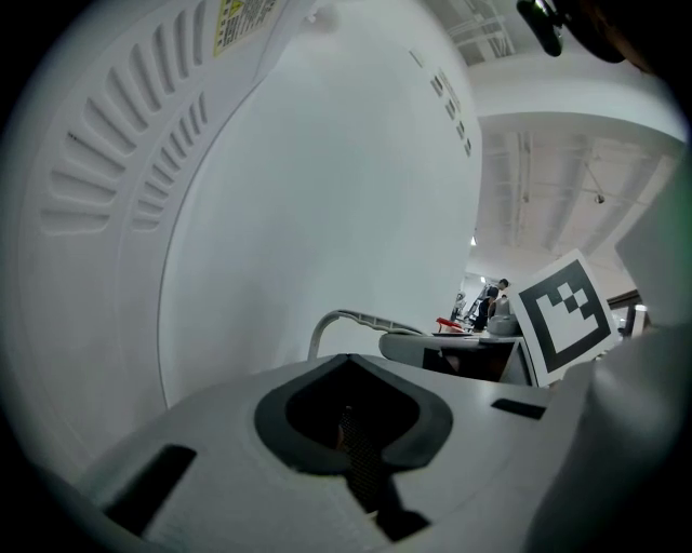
Prompt: Compare the depth of the spot at pixel (274, 257) and the spot at pixel (474, 286); which is closer to the camera?
Response: spot at pixel (274, 257)

Prompt: The spot at pixel (208, 282) is how far from the camera, in metres? Digits only.
Response: 0.187

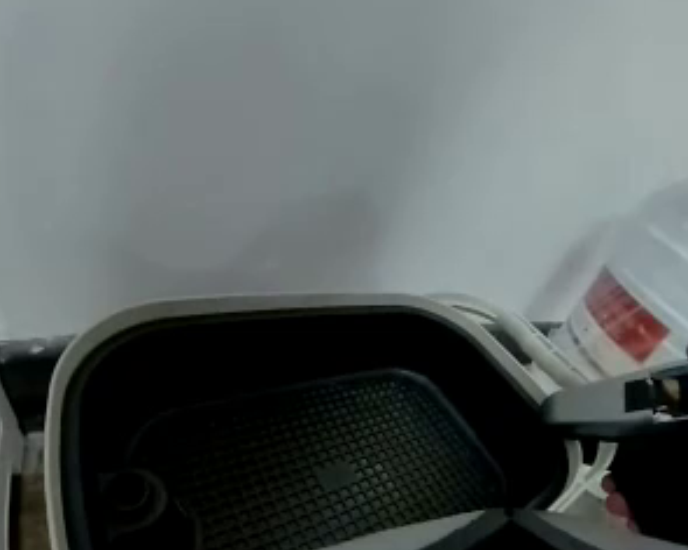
Prompt: The spot at pixel (283, 85) is how far from the camera, in metres? Digits only.
Response: 0.252

